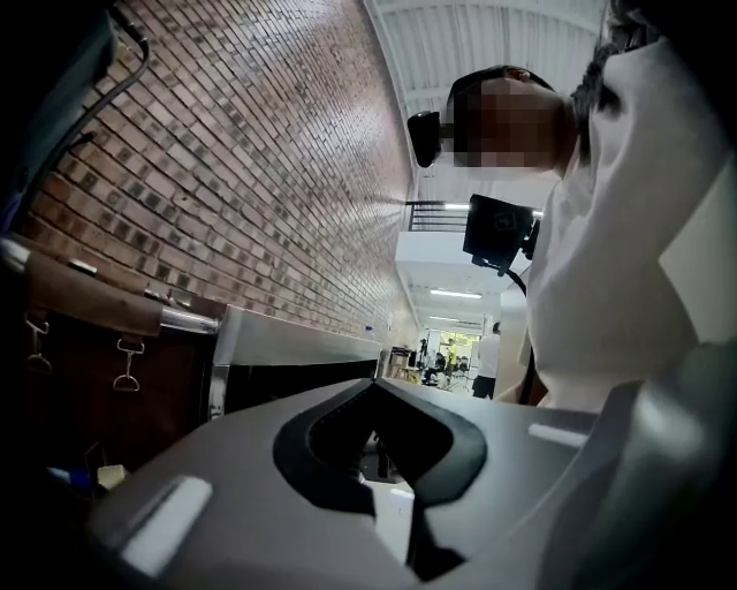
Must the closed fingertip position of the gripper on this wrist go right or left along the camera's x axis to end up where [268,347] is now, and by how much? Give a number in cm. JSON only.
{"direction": "left", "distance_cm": 16.3}

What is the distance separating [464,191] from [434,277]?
3.00 metres

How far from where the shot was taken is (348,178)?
128.1 centimetres

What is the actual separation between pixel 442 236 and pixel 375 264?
139.9 cm

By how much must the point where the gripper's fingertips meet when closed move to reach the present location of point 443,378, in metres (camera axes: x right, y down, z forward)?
(2.296, 2.582, 4.763)

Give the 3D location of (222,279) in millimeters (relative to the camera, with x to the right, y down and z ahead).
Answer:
(-562, -56, 548)

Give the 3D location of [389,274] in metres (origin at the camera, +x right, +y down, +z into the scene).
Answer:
(0.315, -0.308, 2.736)

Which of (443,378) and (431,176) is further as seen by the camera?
(443,378)

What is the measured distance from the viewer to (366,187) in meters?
1.61

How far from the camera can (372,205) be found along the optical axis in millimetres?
1795

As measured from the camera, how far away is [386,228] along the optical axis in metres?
2.30

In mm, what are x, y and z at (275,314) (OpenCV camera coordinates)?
(-477, 101, 814)

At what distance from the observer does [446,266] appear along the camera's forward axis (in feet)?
8.79

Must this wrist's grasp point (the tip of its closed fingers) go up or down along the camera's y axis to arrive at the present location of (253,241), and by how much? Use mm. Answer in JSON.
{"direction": "up", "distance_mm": 283}

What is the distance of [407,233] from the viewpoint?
9.544 feet

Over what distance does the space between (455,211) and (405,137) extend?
1958mm

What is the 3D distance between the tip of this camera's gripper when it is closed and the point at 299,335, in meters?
0.24

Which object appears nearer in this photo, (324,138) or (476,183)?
(324,138)

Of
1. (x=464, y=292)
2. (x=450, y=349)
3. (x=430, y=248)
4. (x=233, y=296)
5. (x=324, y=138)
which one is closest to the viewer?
(x=233, y=296)

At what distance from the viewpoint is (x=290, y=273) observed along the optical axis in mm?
885

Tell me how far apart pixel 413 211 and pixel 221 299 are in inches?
139.24

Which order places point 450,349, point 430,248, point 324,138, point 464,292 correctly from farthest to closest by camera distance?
point 450,349, point 464,292, point 430,248, point 324,138

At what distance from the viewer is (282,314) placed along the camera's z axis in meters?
0.86

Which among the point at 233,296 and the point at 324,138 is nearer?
the point at 233,296

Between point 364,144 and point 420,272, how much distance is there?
2.25 m

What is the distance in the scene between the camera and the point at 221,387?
165 mm

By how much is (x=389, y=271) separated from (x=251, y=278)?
2.22 metres
